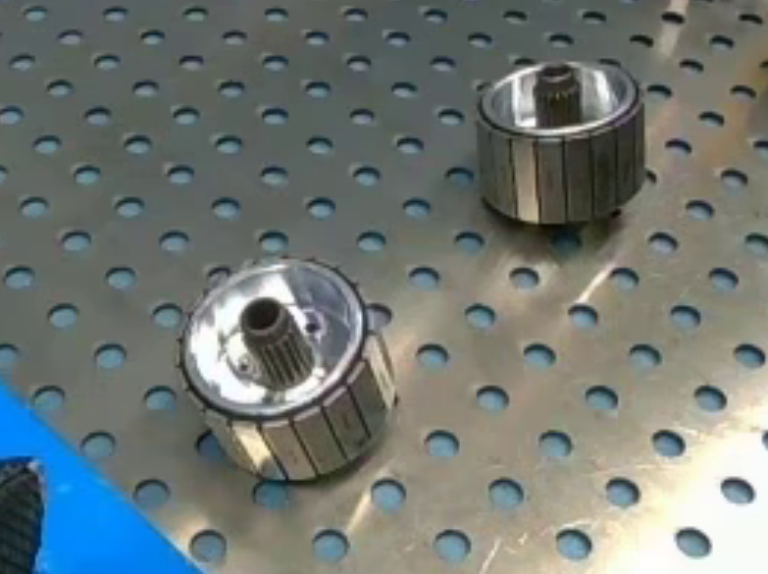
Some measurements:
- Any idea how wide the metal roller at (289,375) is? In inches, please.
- 1.3 inches
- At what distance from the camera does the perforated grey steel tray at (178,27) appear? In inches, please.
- 12.5 inches
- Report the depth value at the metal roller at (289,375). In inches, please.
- 8.3 inches
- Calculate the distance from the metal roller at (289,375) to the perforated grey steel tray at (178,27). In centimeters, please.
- 14.6 centimeters
